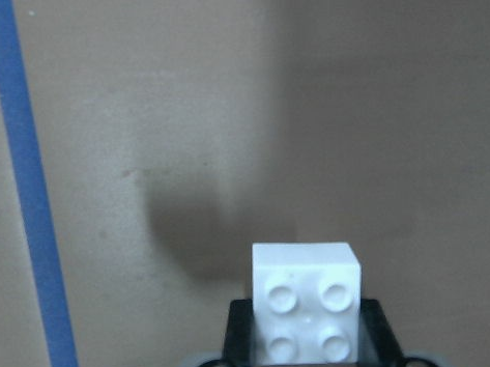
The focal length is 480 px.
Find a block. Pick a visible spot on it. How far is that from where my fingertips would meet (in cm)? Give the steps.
Where the fingertips would meet: at (309, 323), depth ≈ 16.0 cm
Block: at (307, 283), depth ≈ 14.2 cm
Forward = object depth − fingertip depth = 14.2 − 16.0 = -1.8 cm
Right of the fingertips ≈ -0.2 cm
Down from the fingertips ≈ -1.8 cm
Straight-line distance = √(forward² + right² + down²) = √((-1.8)² + (-0.2)² + (-1.8)²) = 2.6 cm
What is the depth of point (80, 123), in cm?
16.6
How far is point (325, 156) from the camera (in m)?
0.170
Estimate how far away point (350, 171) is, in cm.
17.2
